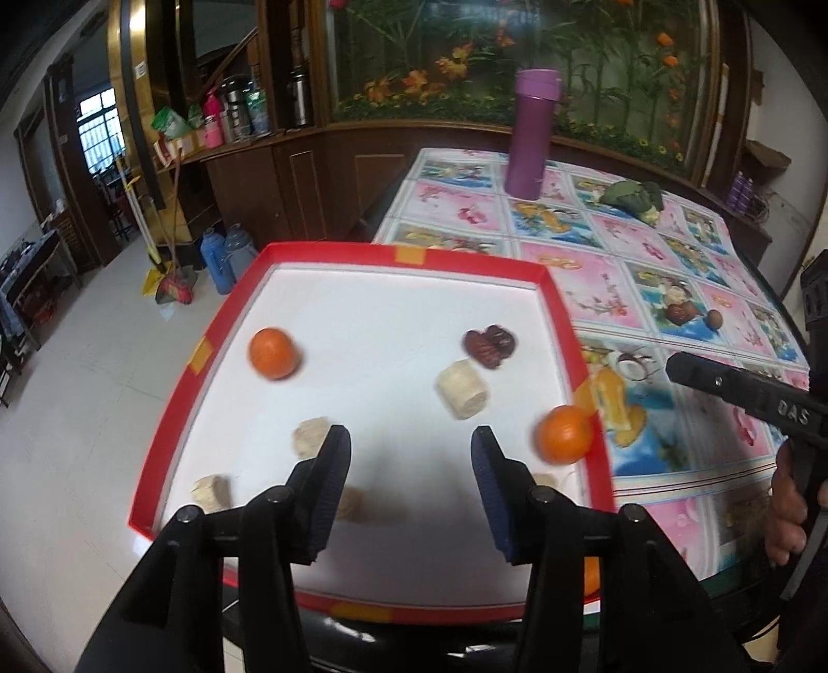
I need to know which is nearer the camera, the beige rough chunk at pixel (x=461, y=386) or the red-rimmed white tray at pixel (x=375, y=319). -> The beige rough chunk, it seems.
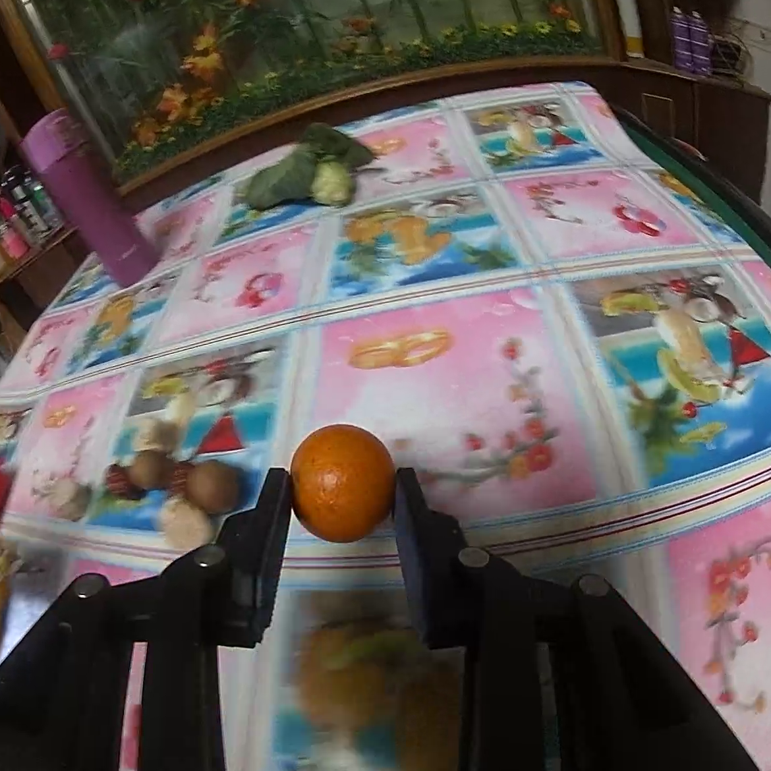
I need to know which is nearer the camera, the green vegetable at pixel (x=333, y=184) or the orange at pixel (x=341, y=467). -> The orange, it seems.
